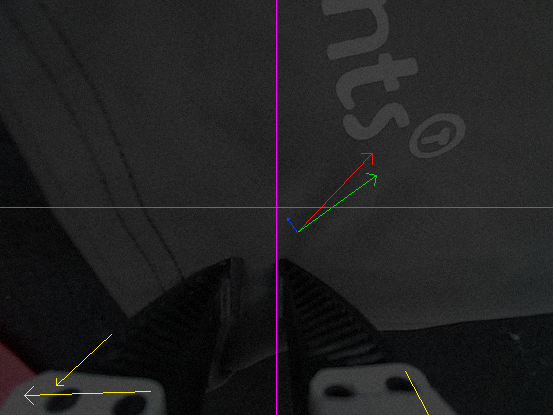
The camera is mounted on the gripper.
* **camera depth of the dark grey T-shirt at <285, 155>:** 14.6 centimeters
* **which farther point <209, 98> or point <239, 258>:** point <239, 258>
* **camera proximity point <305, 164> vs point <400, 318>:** point <305, 164>
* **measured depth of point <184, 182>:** 14.1 centimeters
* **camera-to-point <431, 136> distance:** 15.7 centimeters
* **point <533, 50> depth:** 14.8 centimeters
